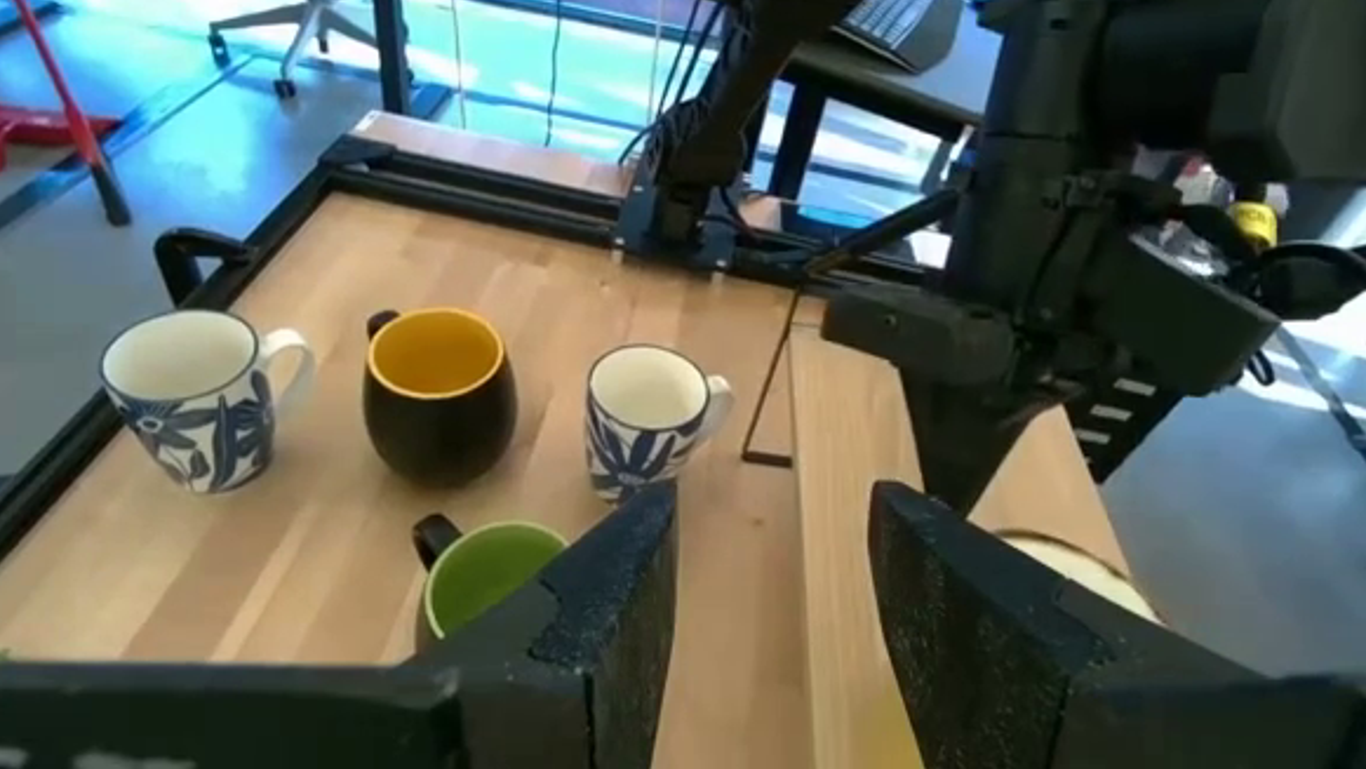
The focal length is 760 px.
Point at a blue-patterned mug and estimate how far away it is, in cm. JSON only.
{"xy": [184, 368], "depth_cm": 48.0}
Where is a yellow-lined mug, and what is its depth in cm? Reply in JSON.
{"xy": [429, 447], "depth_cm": 51.4}
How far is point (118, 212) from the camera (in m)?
1.98
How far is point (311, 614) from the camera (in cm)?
48.4
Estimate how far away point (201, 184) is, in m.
2.17
